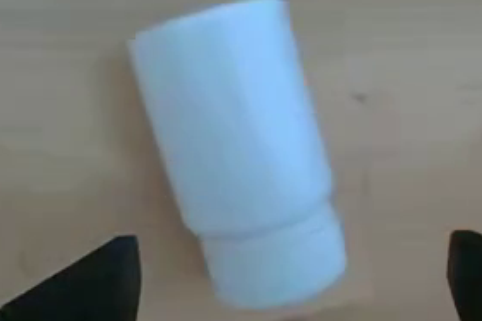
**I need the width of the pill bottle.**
About 4.0 cm, judging by the image.

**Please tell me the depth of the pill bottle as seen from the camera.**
13.2 cm.

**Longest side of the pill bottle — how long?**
Around 7.4 cm, longest side.

